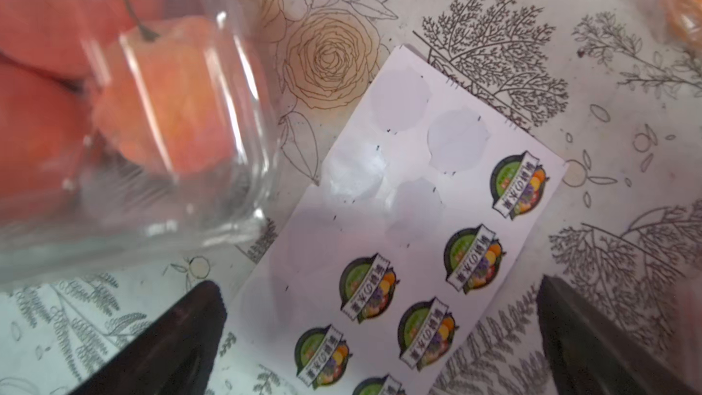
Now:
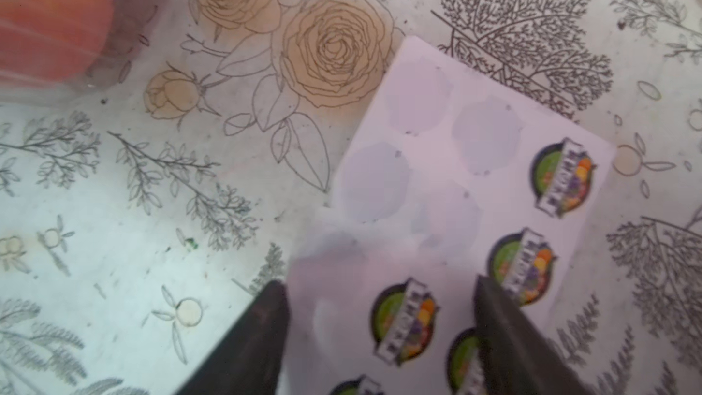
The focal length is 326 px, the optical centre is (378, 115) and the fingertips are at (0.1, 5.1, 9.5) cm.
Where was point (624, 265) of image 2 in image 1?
[562, 263]
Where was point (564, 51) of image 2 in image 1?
[527, 74]
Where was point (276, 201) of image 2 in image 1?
[273, 184]
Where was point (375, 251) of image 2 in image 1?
[351, 227]
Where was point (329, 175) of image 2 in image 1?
[317, 165]
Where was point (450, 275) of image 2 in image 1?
[411, 255]
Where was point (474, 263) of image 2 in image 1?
[433, 248]
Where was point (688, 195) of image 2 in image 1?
[626, 208]
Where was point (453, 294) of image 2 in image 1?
[412, 272]
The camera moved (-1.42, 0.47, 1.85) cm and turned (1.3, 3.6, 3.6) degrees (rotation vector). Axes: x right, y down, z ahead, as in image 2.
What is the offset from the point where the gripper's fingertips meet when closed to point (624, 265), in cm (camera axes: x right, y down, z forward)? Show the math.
Match in image 1: (562, 263)
Lens distortion: small
Corrected for the turn = (562, 263) rotated by (-1.3, -3.6, -3.6) degrees = (546, 256)
Shift in x = 546 - 624 = -78 px
Pixels from centre = 546 - 378 = 168 px
Depth = (focal length · move right - pixels from centre · move ahead) / shift = (326 · (-1.42) - 168 · 1.85) / (-78) = (-462.92 - 310.8) / (-78) = -773.72 / (-78) = 9.9 cm
Right of the camera ≈ 7.5 cm
Down from the camera ≈ 4.3 cm
Offset = (right, down, depth) - fingertips = (7.5, 4.3, 9.9) - (0.1, 5.1, 9.5) = (7.4, -0.8, 0.4) cm
Between the fingers? no
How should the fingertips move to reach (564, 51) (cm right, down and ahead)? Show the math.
Match in image 1: (527, 74)
Lens distortion: small
Corrected for the turn = (527, 74) rotated by (-1.3, -3.6, -3.6) degrees = (500, 74)
Shift in x = 500 - 564 = -64 px
Pixels from centre = 500 - 378 = 122 px
Depth = (focal length · move right - pixels from centre · move ahead) / shift = (326 · (-1.42) - 122 · 1.85) / (-64) = (-462.92 - 225.7) / (-64) = -688.62 / (-64) = 10.8 cm
Right of the camera = (x - centre x) · depth / focal length = (564 - 378) · 10.8 / 326 = 6.2 cm
Down from the camera = (y - centre y) · depth / focal length = (51 - 115) · 10.8 / 326 = -2.1 cm
Offset = (right, down, depth) - fingertips = (6.2, -2.1, 10.8) - (0.1, 5.1, 9.5) = (6.1, -7.2, 1.3) cm
Between the fingers? no
